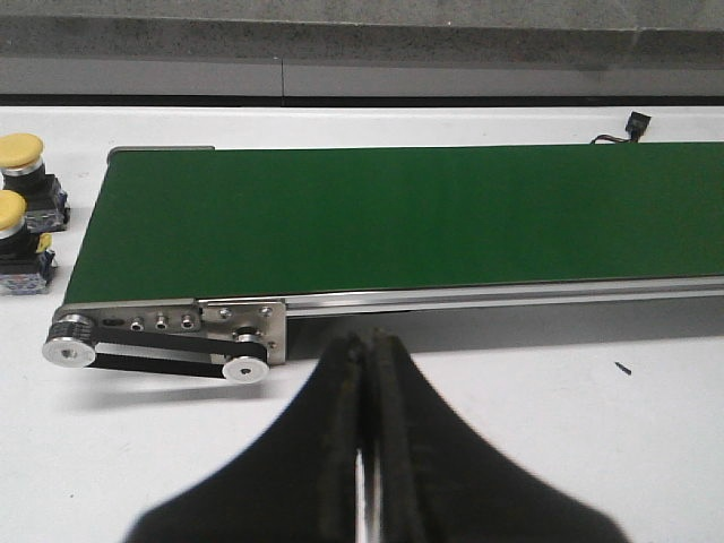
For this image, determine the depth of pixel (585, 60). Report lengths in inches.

24.5 in.

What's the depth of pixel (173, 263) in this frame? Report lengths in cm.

35.4 cm.

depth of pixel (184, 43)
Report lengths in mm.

555 mm.

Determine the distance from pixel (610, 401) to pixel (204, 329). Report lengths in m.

0.279 m.

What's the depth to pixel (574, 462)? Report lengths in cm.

35.8 cm.

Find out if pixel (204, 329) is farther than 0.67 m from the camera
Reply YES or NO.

NO.

